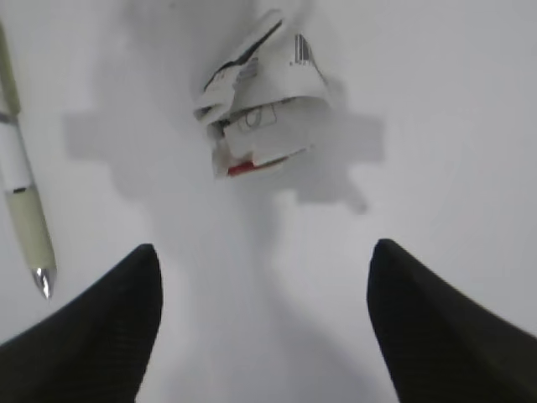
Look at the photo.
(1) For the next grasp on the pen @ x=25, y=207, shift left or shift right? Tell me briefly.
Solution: Compared with the jaws, the pen @ x=25, y=207 is off to the left.
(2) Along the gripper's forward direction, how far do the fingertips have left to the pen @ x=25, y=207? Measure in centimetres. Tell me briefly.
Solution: Looking down the gripper's axis, the fingertips are behind the pen @ x=25, y=207 by 7.2 centimeters.
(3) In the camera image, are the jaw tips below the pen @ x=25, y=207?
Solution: Yes.
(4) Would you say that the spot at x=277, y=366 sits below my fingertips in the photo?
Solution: Yes.
